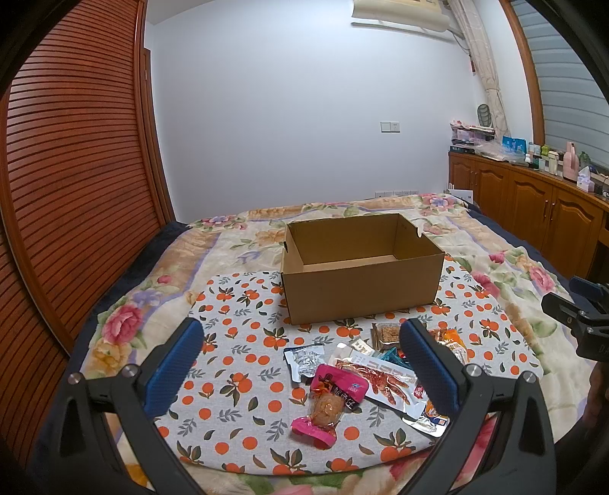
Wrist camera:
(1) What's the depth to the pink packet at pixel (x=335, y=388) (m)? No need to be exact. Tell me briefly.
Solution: 0.3 m.
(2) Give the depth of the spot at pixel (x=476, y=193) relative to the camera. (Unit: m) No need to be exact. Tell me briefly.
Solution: Roughly 1.4 m.
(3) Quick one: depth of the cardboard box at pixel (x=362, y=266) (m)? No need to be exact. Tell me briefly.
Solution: The camera is 0.4 m from the cardboard box at pixel (x=362, y=266).
